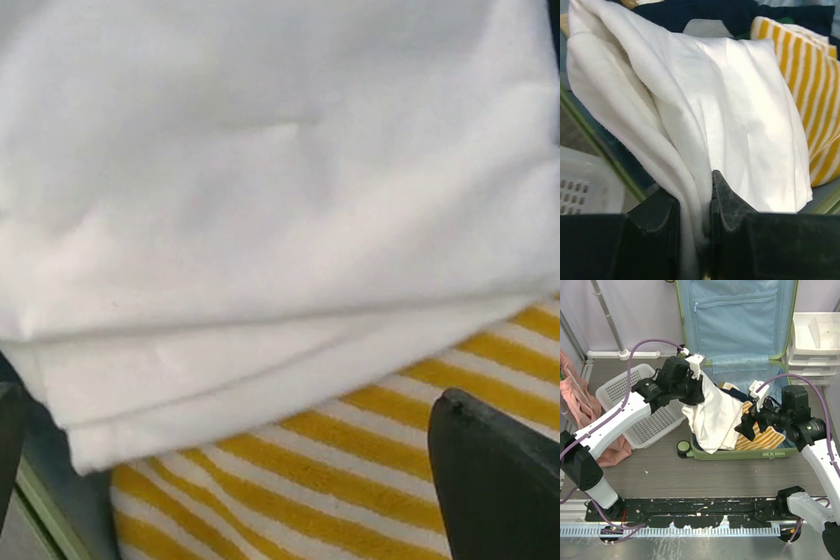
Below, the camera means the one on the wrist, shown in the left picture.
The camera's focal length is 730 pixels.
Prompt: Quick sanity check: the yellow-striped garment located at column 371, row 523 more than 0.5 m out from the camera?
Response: no

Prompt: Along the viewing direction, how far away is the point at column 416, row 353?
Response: 0.262 m, roughly.

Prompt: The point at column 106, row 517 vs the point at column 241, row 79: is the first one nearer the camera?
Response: no

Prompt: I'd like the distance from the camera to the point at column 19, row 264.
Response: 0.230 m.

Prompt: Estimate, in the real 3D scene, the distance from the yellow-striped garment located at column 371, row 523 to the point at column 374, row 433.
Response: That's roughly 0.032 m.

